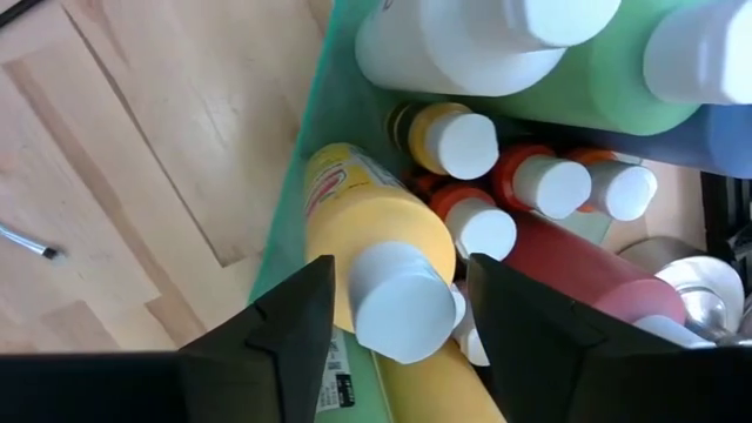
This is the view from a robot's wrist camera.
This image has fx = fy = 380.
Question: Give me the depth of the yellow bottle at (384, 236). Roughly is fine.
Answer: 0.12 m

